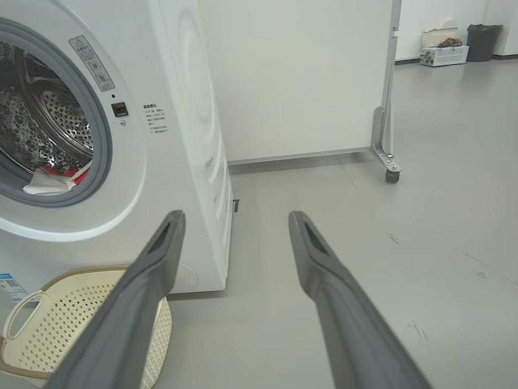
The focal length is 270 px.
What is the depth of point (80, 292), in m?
0.635
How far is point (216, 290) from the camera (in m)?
0.664
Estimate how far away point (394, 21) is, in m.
0.810
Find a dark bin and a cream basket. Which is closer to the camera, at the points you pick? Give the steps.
Dark bin: at (482, 38), depth: about 208.5 cm
Cream basket: at (28, 351), depth: about 50.5 cm
Comparison: 50.5 < 208.5
Answer: cream basket
